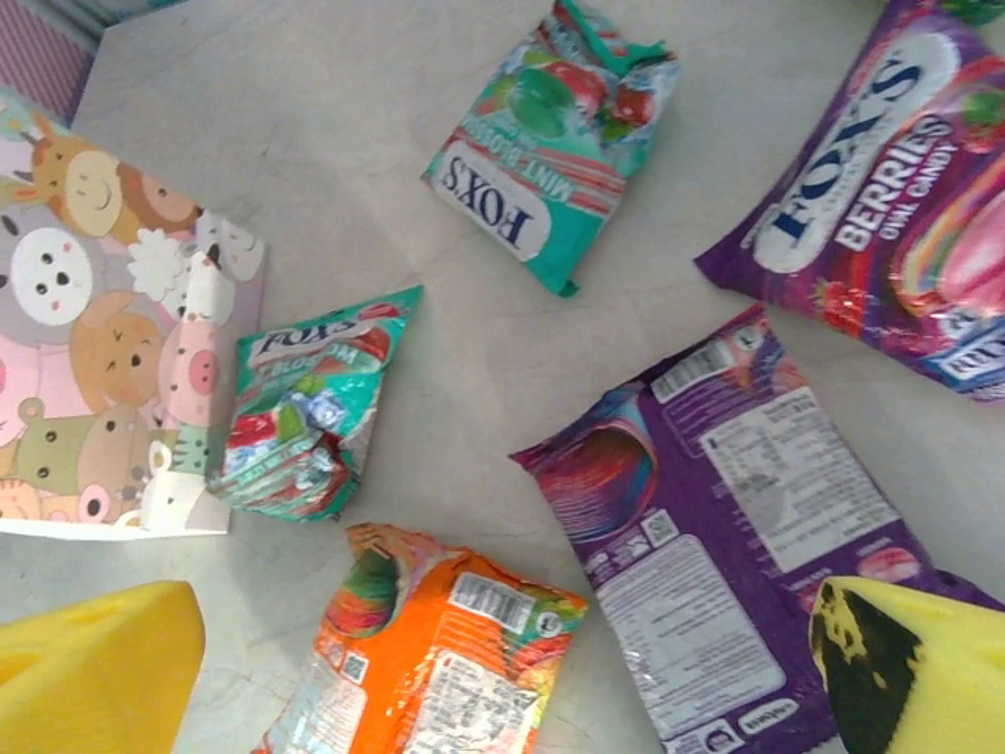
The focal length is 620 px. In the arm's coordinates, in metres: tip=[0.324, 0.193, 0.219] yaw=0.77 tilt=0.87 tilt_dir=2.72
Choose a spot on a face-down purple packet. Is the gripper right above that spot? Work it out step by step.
Face-down purple packet: at (710, 495)
Going straight down, the gripper lands at: (686, 596)
Offset right in the image ≈ 0.014 m
Offset up in the image ≈ 0.038 m
Image right, in the arm's axes = (cos(yaw), sin(yaw)) = (cos(0.77), sin(0.77)) = (0.718, 0.696)
Image up, in the arm's axes = (-sin(yaw), cos(yaw)) = (-0.696, 0.718)
Move = offset right · image right + offset up · image up = 0.014 · (0.718, 0.696) + 0.038 · (-0.696, 0.718) = (-0.016, 0.037) m
Target = tip + move = (0.324, 0.193) + (-0.016, 0.037) = (0.308, 0.230) m
Length of the move = √((-0.016)² + 0.037²) = 0.040 m
Lined up (within 0.02 m)? 0.040 ≥ 0.02, so no
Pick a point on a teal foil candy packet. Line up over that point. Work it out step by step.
Teal foil candy packet: at (550, 145)
Going straight down, the gripper lands at: (686, 596)
Offset right in the image ≈ -0.040 m
Offset up in the image ≈ 0.214 m
Image right, in the arm's axes = (cos(yaw), sin(yaw)) = (cos(0.77), sin(0.77)) = (0.718, 0.696)
Image up, in the arm's axes = (-sin(yaw), cos(yaw)) = (-0.696, 0.718)
Move = offset right · image right + offset up · image up = -0.040 · (0.718, 0.696) + 0.214 · (-0.696, 0.718) = (-0.178, 0.126) m
Target = tip + move = (0.324, 0.193) + (-0.178, 0.126) = (0.146, 0.319) m
Length of the move = √((-0.178)² + 0.126²) = 0.218 m
Lined up to begin with (within 0.02 m)? 0.218 ≥ 0.02, so no
